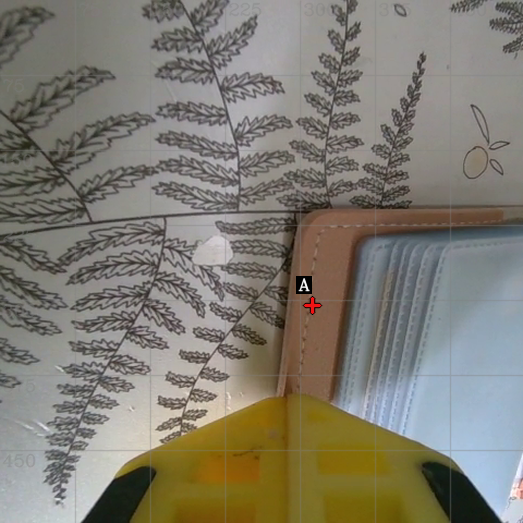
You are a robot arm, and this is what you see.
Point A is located 1.1 inches from the end effector's fingertips.
